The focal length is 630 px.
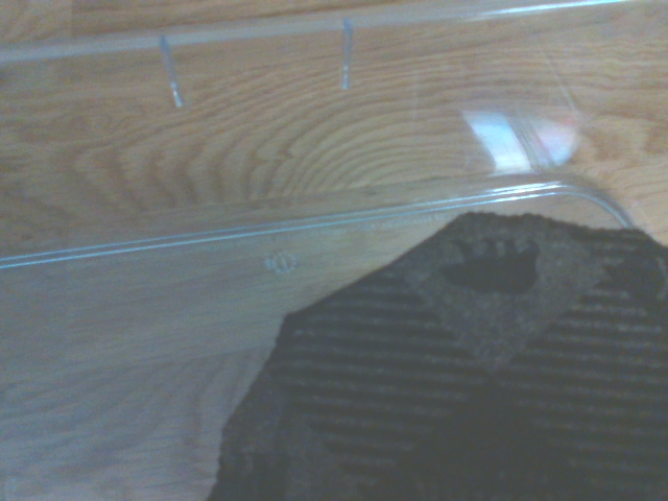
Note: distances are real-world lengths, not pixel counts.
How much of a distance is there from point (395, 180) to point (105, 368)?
108 millimetres

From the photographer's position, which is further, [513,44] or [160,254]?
[513,44]

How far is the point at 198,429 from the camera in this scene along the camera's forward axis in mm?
179

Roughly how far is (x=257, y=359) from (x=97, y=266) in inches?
2.29

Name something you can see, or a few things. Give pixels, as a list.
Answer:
- dark ribbed lid [469, 386]

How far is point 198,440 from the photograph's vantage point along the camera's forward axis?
178 millimetres

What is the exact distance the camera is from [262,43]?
23.4 centimetres

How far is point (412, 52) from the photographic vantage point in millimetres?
235

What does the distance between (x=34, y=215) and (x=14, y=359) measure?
0.046 meters

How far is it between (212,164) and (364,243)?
0.058 metres

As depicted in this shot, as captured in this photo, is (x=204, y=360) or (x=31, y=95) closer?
(x=204, y=360)

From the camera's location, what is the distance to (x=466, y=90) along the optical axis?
0.229 metres

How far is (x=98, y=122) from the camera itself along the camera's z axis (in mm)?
217

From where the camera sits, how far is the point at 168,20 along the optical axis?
0.773ft

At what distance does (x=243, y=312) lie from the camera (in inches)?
7.60

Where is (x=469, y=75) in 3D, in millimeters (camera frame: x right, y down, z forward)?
(49, -62, 232)

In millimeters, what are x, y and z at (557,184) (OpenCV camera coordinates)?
(75, -20, 216)

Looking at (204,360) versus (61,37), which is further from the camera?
(61,37)
